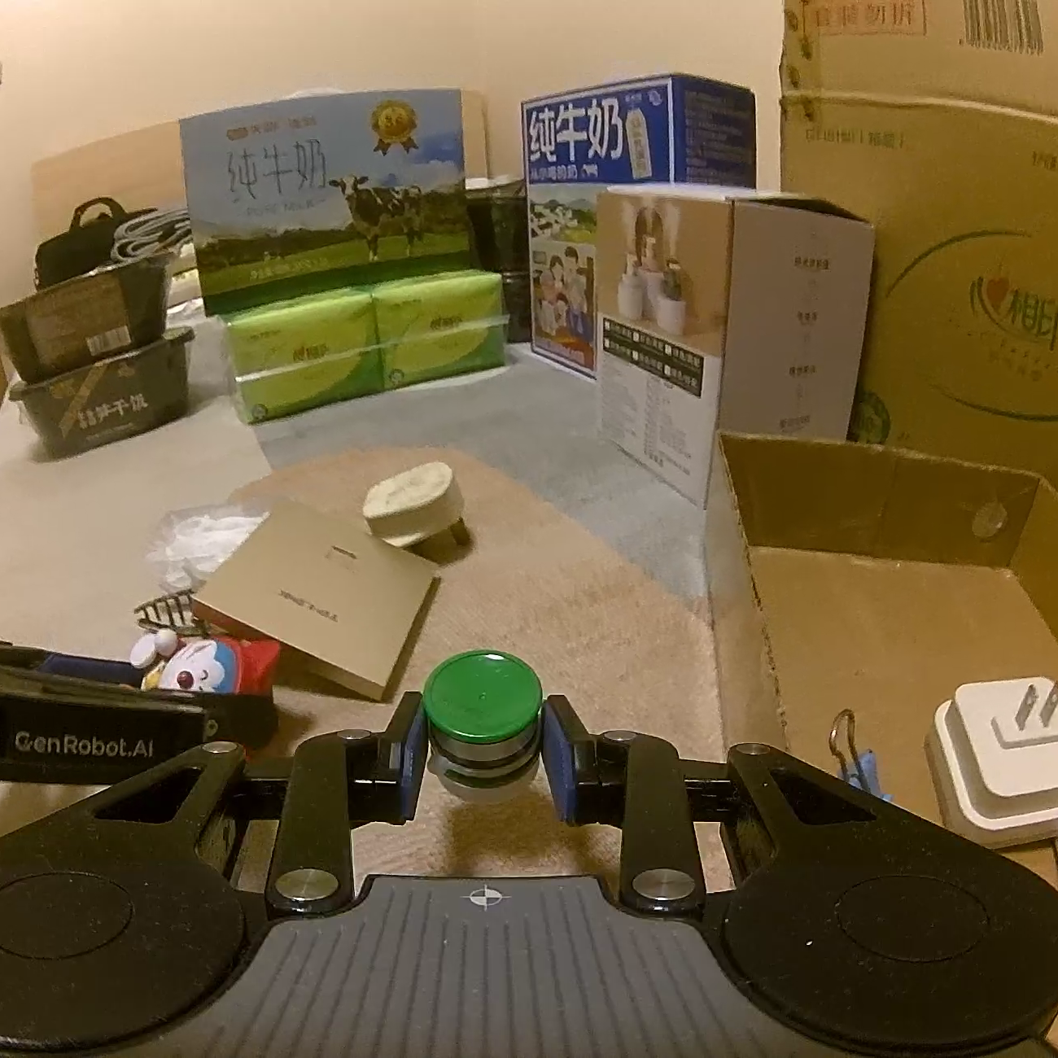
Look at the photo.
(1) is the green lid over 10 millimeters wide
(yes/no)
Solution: yes
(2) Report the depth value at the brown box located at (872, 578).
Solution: about 271 millimeters
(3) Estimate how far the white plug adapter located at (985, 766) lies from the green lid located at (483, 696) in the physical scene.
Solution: about 171 millimeters
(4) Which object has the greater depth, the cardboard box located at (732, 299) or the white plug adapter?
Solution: the cardboard box
